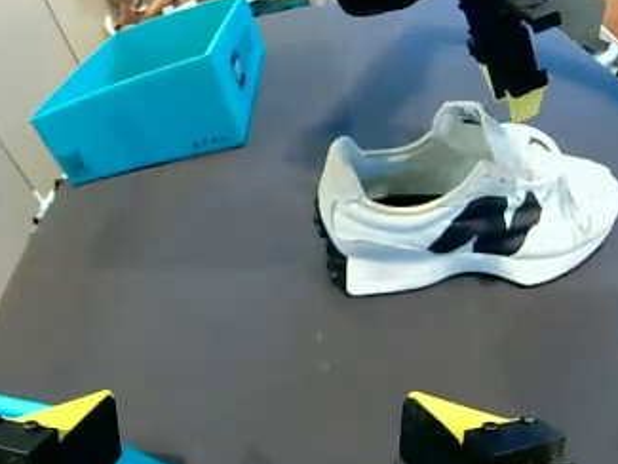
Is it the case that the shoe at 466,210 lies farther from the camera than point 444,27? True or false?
false
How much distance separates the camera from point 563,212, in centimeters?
The camera is 28.0 centimeters from point 563,212.
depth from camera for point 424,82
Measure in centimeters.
Depth: 56.5 centimeters.
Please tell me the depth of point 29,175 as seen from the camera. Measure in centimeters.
Somewhere near 176.1 centimeters.
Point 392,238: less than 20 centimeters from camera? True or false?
false
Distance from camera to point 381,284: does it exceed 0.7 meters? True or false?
false
